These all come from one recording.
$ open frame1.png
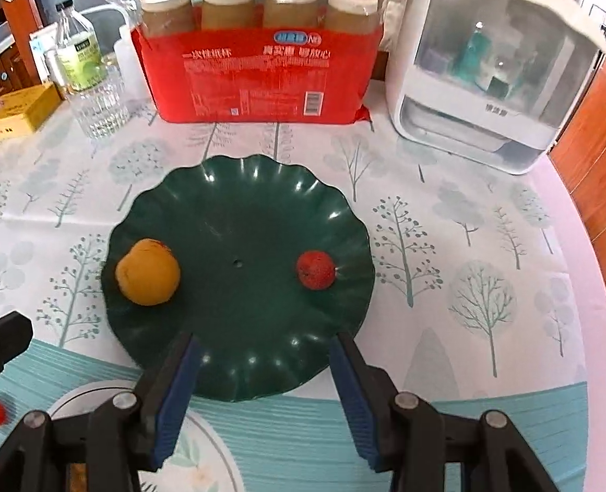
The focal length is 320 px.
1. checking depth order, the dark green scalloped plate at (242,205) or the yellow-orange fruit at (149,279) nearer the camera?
the yellow-orange fruit
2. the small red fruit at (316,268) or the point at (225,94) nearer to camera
the small red fruit at (316,268)
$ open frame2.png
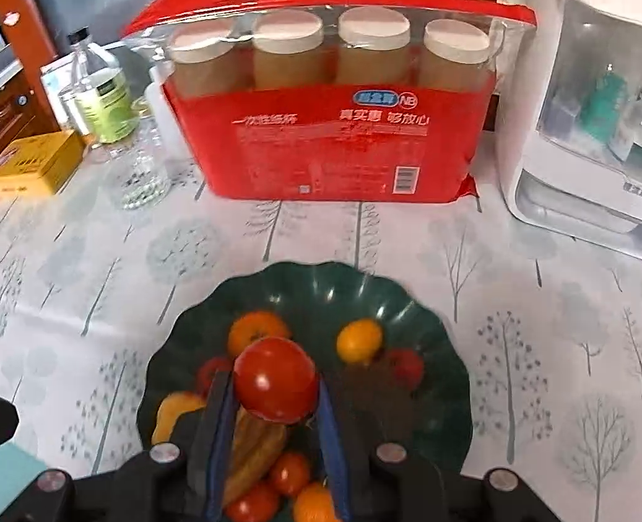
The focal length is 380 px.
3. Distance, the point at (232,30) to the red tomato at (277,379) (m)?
approx. 0.264 m
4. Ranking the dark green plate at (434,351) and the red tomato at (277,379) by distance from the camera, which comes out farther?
the dark green plate
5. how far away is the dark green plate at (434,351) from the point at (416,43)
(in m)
approx. 0.235 m
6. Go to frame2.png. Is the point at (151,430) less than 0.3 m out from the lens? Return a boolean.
true
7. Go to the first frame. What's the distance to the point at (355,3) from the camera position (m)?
approx. 0.262 m
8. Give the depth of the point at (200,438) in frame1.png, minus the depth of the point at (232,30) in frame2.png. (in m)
-0.045 m
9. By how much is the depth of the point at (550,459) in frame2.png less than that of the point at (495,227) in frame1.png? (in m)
0.121 m
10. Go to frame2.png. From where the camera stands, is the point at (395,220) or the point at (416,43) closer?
the point at (416,43)
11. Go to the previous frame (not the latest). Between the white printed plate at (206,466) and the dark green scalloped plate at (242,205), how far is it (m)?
approx. 0.243 m
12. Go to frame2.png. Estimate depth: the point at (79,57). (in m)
approx. 0.371 m
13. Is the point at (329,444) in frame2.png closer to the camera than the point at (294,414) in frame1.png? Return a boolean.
true
